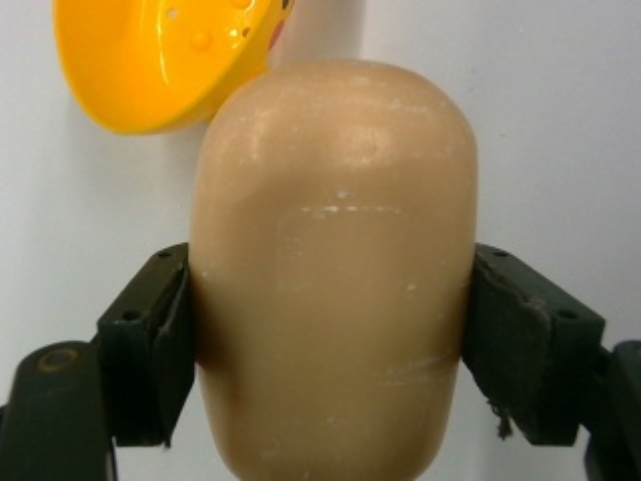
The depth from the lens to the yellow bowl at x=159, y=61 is 177 millimeters.
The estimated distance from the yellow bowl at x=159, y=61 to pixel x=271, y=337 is 146 millimeters.
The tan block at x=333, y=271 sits 78 millimeters from the camera.
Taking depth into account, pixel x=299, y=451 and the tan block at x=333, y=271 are 37 millimeters apart.
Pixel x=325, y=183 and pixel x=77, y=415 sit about 50 millimeters from each other.
